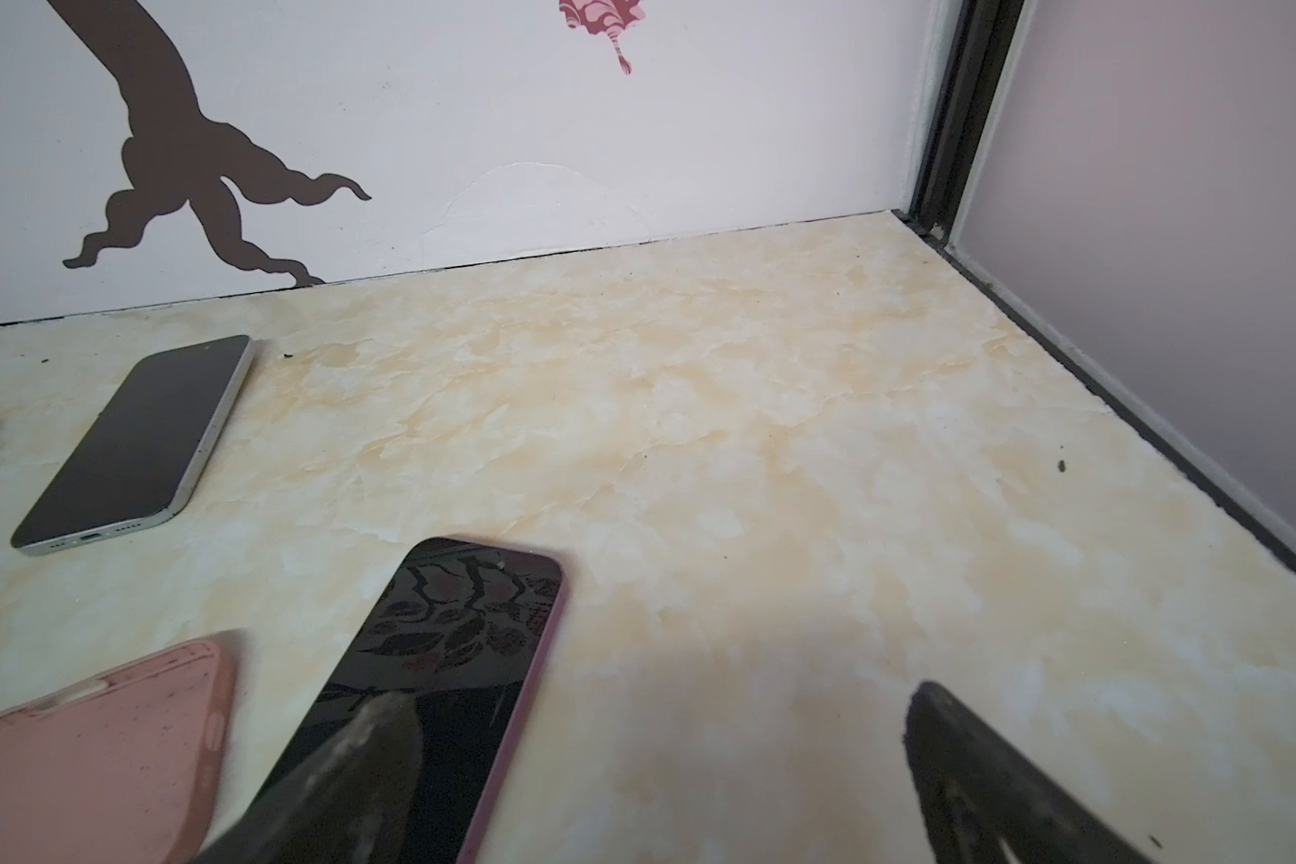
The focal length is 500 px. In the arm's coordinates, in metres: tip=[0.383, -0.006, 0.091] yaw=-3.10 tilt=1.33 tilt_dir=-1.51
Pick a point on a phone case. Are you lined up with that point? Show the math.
Phone case: at (92, 769)
Going straight down, the gripper lands at: (675, 833)
Offset right in the image ≈ -0.195 m
Offset up in the image ≈ 0.021 m
Image right, in the arm's axes = (cos(yaw), sin(yaw)) = (cos(-3.10), sin(-3.10)) = (-0.999, -0.042)
Image up, in the arm's axes = (-sin(yaw), cos(yaw)) = (0.042, -0.999)
Move = offset right × image right + offset up × image up = -0.195 × (-0.999, -0.042) + 0.021 × (0.042, -0.999) = (0.196, -0.013) m
Target = tip + move = (0.383, -0.006) + (0.196, -0.013) = (0.579, -0.019) m
Length of the move = √(0.196² + (-0.013)²) = 0.196 m
Lined up (within 0.02 m)? 0.196 ≥ 0.02, so no
